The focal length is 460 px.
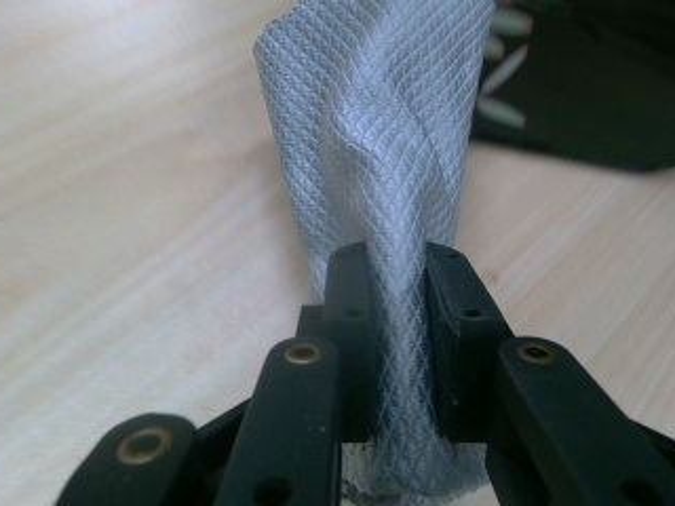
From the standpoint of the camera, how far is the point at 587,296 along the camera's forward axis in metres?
0.160

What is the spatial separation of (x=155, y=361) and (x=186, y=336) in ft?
0.036

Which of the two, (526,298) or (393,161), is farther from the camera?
(526,298)

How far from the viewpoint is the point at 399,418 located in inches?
3.34

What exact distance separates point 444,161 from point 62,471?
0.126 m

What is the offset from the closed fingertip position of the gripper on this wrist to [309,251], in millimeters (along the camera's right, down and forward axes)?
(-20, -8, 0)

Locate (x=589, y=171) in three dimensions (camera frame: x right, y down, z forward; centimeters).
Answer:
(10.2, -3.3, 18.2)

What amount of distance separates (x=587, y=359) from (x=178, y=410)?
13.1 cm

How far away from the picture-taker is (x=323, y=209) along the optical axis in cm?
11.0

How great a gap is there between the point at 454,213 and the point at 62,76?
0.147m

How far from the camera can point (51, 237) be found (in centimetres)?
14.3

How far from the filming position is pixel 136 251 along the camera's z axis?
0.474 feet

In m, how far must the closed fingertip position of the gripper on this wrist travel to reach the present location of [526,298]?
0.069

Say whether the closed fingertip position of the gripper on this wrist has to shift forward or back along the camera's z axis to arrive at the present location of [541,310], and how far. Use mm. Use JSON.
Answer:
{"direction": "forward", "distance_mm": 42}

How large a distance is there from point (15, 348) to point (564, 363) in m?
0.139

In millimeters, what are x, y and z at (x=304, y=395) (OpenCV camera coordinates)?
(-4, 19, 61)

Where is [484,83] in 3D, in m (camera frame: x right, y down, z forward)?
(0.050, -0.058, 0.155)

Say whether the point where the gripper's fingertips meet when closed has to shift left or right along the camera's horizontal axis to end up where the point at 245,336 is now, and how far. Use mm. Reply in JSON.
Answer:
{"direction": "left", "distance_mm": 41}

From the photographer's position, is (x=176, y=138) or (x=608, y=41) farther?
(x=176, y=138)

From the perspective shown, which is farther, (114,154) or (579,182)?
(579,182)

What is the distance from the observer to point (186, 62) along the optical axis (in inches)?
6.87

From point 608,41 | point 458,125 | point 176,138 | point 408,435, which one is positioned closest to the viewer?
point 408,435

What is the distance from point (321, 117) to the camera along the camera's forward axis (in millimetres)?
108

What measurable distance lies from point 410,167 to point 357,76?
0.075 ft

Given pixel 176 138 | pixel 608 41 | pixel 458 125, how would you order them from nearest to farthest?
pixel 458 125, pixel 608 41, pixel 176 138

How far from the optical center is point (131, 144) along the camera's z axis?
159 mm

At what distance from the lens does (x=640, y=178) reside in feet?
0.604
